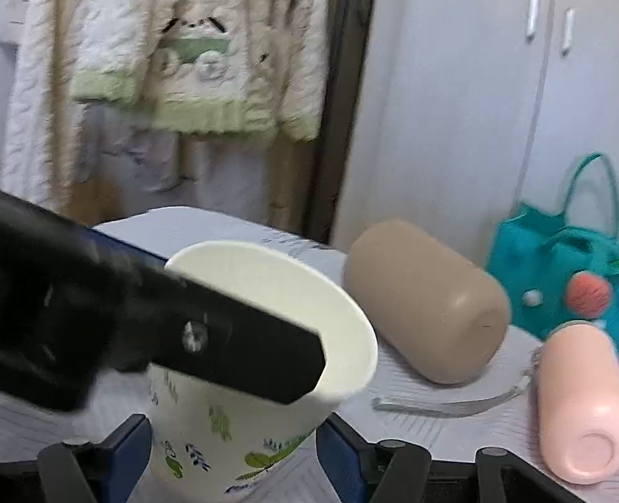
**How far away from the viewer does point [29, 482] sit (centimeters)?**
About 7.2cm from the camera.

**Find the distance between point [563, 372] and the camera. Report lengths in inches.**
About 9.6in.

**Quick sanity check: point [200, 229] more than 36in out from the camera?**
Nope

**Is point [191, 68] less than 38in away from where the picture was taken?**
Yep

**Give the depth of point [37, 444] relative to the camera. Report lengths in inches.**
Around 6.2in.

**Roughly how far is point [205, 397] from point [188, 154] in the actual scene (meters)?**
About 1.231m apart.

